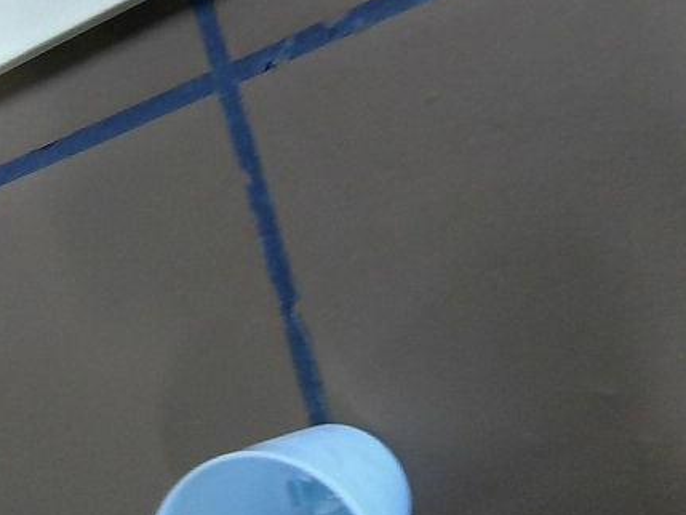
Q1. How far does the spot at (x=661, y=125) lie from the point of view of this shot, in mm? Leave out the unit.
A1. 265

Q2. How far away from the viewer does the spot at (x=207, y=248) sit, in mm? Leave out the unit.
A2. 315

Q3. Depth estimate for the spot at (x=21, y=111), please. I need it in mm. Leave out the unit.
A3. 341

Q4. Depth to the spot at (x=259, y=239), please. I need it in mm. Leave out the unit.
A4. 308

